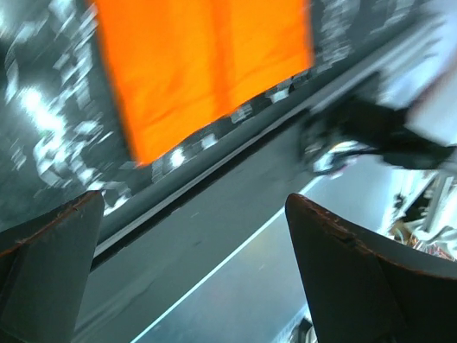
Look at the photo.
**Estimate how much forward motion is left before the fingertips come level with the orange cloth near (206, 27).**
It's 17.0 centimeters.

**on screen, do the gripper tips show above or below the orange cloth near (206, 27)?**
In the image, the gripper tips are below the orange cloth near (206, 27).

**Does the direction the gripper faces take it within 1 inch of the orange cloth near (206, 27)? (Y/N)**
Y

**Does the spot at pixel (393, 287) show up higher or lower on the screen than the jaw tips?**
In the frame, the spot at pixel (393, 287) appears lower than the jaw tips.

